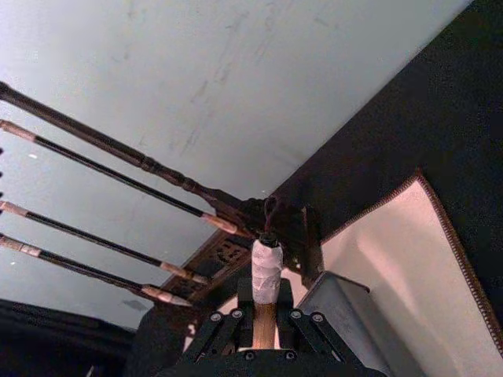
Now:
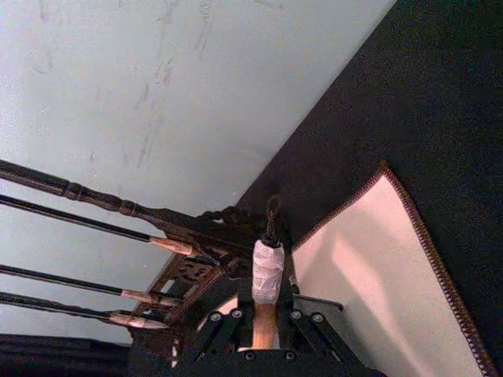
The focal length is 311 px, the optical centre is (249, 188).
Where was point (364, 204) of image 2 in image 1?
[396, 204]
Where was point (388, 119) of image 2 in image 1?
[424, 133]
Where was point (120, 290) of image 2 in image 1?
[159, 262]
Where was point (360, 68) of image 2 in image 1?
[400, 87]
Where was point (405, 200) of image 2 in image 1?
[435, 202]
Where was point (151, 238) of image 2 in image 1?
[204, 214]
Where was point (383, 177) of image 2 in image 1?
[416, 182]
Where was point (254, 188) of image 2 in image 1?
[284, 187]
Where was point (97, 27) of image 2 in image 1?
[173, 27]
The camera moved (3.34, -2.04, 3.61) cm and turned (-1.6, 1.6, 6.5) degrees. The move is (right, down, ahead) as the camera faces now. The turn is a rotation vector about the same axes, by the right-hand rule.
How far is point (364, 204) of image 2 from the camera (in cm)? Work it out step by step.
In image 1: (396, 204)
Lens distortion: small
Corrected for the turn = (396, 204) rotated by (1.6, -1.6, -6.5) degrees = (386, 179)
Disparity in y = 179 - 204 = -25 px
Pixels from centre = 179 - 188 = -9 px
Depth = (focal length * move down - pixels from centre * move ahead) / disparity = (311 * (-2.04) - (-9) * 3.61) / (-25) = (-634.44 - (-32.49)) / (-25) = -601.95 / (-25) = 24.1 cm
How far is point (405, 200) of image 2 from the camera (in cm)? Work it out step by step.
In image 1: (435, 202)
Lens distortion: small
Corrected for the turn = (435, 202) rotated by (1.6, -1.6, -6.5) degrees = (423, 173)
Disparity in y = 173 - 200 = -27 px
Pixels from centre = 173 - 188 = -15 px
Depth = (focal length * move down - pixels from centre * move ahead) / disparity = (311 * (-2.04) - (-15) * 3.61) / (-27) = (-634.44 - (-54.15)) / (-27) = -580.29 / (-27) = 21.5 cm
